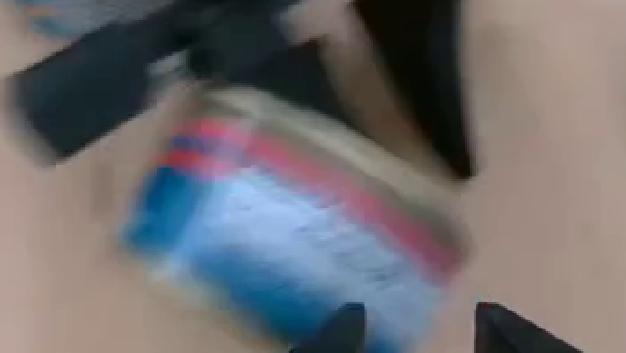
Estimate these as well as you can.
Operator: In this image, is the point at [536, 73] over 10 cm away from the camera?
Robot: yes
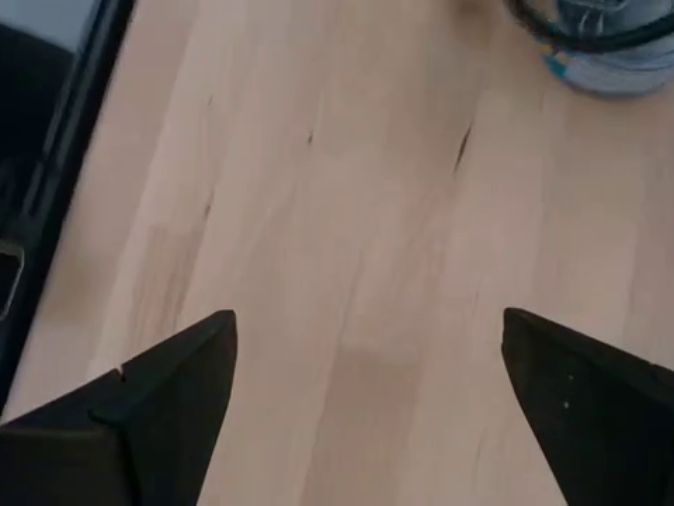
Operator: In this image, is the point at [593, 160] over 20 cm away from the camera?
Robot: yes
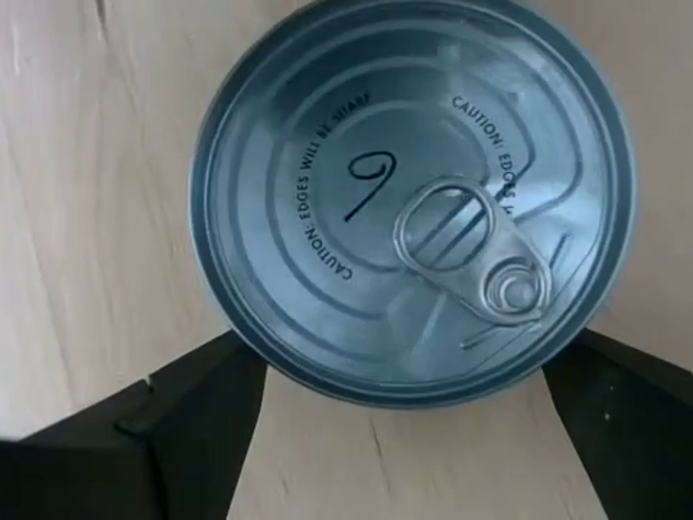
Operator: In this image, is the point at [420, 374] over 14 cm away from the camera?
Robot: no
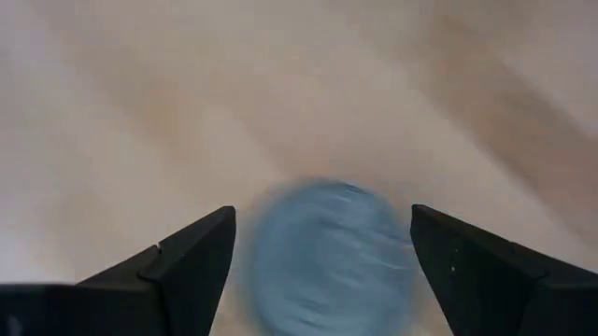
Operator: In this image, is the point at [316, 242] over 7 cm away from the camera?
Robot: yes
